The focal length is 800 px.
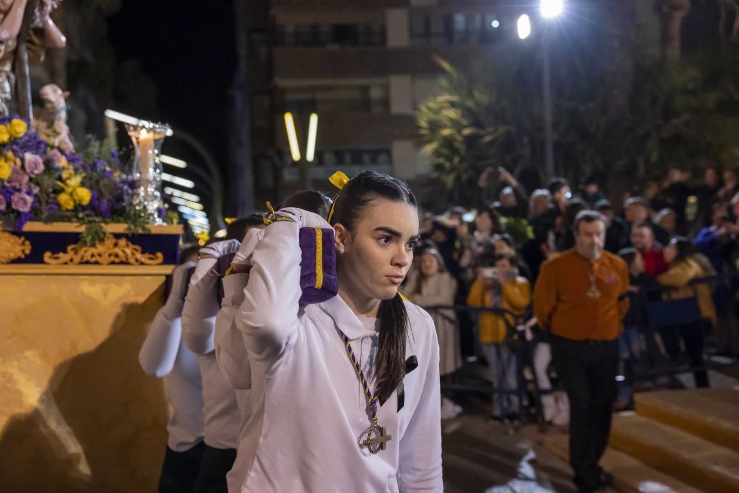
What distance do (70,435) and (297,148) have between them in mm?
6303

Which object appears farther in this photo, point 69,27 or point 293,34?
point 293,34

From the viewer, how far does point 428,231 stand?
11328 mm

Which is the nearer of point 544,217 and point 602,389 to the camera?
point 602,389

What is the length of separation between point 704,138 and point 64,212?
17993mm

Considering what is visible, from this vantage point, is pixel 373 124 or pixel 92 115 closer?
pixel 92 115

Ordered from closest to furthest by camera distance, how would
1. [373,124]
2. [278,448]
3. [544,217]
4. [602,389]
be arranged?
[278,448]
[602,389]
[544,217]
[373,124]

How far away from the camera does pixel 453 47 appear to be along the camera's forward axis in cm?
3650

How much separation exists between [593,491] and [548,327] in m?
1.37

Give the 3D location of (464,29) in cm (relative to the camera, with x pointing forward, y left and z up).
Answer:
(3684, -434, 994)

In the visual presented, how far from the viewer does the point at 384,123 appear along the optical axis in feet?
119

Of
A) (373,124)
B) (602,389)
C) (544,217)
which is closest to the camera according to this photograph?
(602,389)

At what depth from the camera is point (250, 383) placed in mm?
2535

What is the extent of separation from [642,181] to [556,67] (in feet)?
15.2

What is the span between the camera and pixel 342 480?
93.5 inches

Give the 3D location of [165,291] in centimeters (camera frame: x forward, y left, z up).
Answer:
(504, 128, -28)

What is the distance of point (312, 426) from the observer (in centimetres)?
237

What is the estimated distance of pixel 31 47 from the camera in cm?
567

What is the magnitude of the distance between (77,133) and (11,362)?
23.3m

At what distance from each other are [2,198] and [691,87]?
1905 cm

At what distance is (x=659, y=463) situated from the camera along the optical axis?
707cm

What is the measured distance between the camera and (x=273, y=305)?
2.21 m

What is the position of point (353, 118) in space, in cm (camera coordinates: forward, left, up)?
(3625, 73, 575)
